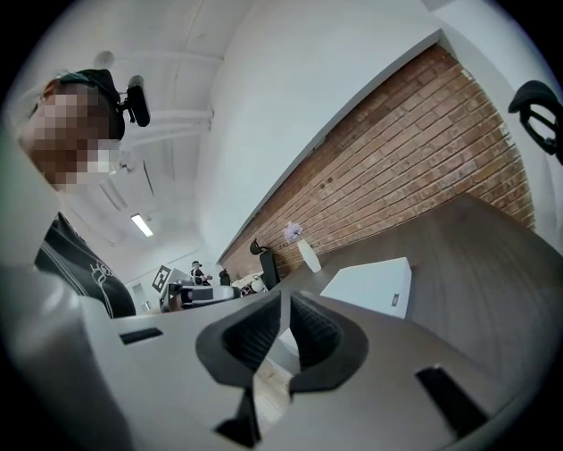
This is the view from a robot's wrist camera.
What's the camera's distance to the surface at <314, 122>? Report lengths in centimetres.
It's about 64.6cm away.
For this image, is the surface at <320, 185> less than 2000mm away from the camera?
Yep
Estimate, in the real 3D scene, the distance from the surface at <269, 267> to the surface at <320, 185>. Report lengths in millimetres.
That's roughly 1045mm.
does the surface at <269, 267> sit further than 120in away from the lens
Nope
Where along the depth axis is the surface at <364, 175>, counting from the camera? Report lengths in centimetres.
Around 68.4cm.
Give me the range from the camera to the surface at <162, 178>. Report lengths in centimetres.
It's about 210.6cm away.
